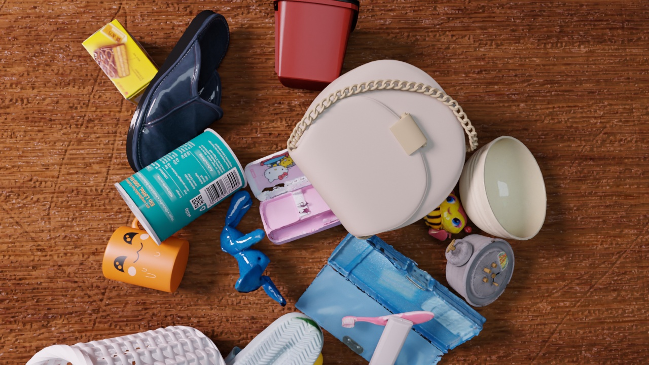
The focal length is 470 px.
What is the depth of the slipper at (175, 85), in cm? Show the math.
Edges: (229, 29), (133, 171)
Real span across the view: about 24.8 cm
Span in the image = sqrt((229 - 133)^2 + (171 - 29)^2) = 171 px
Distance from the camera = focal length * real span / span in the image = 470 * 24.8 / 171 = 68.2 cm
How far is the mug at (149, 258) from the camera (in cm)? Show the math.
Edges: (107, 244), (186, 264)
Real span across the view: about 12.0 cm
Span in the image = sqrt((186 - 107)^2 + (264 - 244)^2) = 81 px
Distance from the camera = focal length * real span / span in the image = 470 * 12.0 / 81 = 69.6 cm
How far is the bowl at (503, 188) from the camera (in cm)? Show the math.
Edges: (503, 135), (503, 238)
Real span across the view: about 15.1 cm
Span in the image = 238 - 135 = 103 px
Distance from the camera = focal length * real span / span in the image = 470 * 15.1 / 103 = 68.9 cm
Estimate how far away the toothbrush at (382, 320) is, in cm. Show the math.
Edges: (341, 323), (434, 316)
Real span across the view: about 13.3 cm
Span in the image = sqrt((434 - 341)^2 + (323 - 316)^2) = 93 px
Distance from the camera = focal length * real span / span in the image = 470 * 13.3 / 93 = 67.2 cm
